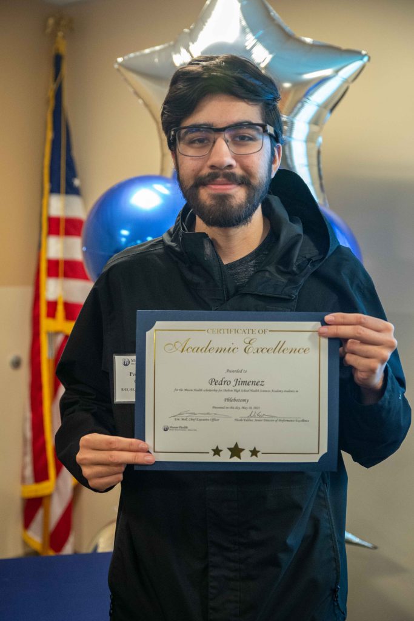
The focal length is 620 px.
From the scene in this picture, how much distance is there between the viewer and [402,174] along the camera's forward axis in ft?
7.42

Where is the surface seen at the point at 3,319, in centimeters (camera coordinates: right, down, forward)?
(-91, 4, 280)

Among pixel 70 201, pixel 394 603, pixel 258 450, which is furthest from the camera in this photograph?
pixel 70 201

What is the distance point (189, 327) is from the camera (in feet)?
3.20

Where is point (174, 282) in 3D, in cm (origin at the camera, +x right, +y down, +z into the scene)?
(-6, -5, 107)

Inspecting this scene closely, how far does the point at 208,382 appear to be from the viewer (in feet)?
3.21

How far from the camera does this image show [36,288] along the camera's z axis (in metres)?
2.83

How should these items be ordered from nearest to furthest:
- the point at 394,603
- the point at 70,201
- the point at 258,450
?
the point at 258,450, the point at 394,603, the point at 70,201

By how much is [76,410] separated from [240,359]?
0.33 metres

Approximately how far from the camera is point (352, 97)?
2.33 m

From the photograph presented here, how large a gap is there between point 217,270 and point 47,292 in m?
1.90

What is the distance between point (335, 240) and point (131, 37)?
83.4 inches

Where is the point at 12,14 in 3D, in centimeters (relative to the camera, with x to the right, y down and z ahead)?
(-87, -133, 280)

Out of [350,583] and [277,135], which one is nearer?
[277,135]

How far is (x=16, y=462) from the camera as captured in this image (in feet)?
9.36

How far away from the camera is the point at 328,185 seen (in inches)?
94.1

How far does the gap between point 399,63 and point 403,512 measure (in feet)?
5.30

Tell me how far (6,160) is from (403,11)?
1.75m

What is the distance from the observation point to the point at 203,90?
41.4 inches

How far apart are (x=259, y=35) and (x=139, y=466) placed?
136cm

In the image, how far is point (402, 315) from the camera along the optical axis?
222 cm

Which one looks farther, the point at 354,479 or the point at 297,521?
the point at 354,479
